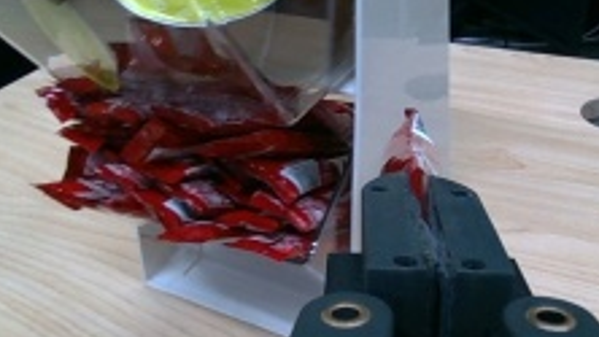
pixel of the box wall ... x=403, y=14
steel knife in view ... no
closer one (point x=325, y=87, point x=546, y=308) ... point x=546, y=308
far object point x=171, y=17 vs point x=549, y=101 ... point x=549, y=101
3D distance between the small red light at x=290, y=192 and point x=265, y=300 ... small red light not found
